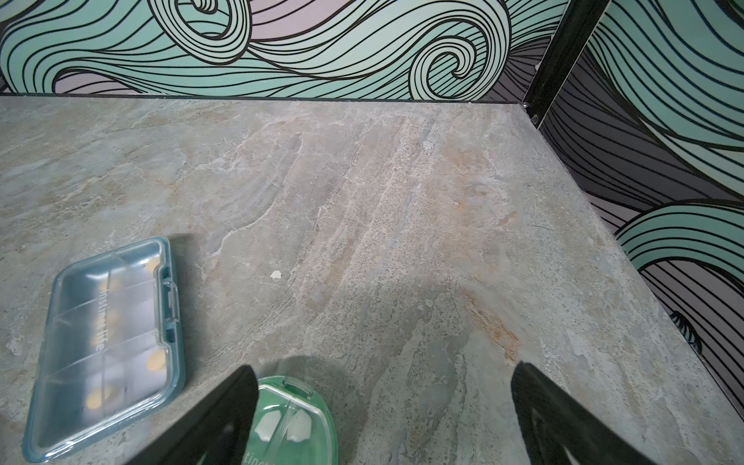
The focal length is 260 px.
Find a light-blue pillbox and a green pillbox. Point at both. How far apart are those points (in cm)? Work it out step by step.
Light-blue pillbox: pixel (108, 341), depth: about 17.1 cm
Green pillbox: pixel (295, 423), depth: about 14.3 cm
Offset across the image: about 13.5 cm
Depth offset = 17.1 - 14.3 = 2.8 cm
Total distance = sqrt(offset across the image^2 + depth offset^2) = sqrt(13.5^2 + 2.8^2) = 13.8 cm
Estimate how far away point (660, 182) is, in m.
0.261
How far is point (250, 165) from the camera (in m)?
0.280
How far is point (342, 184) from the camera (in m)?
0.277
